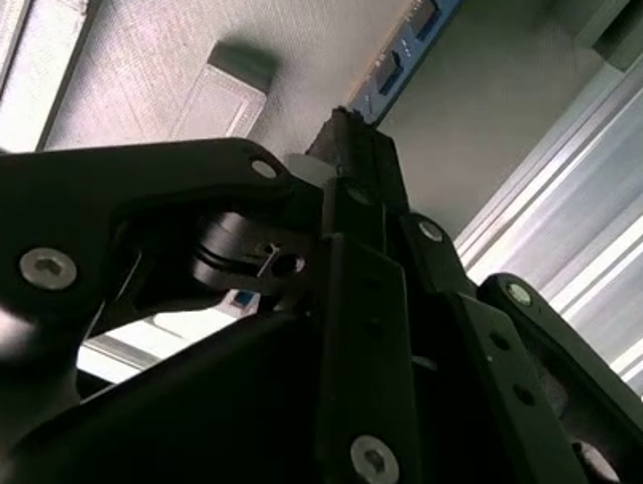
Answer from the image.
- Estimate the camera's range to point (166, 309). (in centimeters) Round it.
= 11
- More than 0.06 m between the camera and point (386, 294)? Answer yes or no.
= yes
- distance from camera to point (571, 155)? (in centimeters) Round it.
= 18
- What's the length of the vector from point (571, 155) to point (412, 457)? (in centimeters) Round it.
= 14
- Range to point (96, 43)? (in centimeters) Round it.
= 16
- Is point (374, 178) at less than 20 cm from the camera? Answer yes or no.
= yes
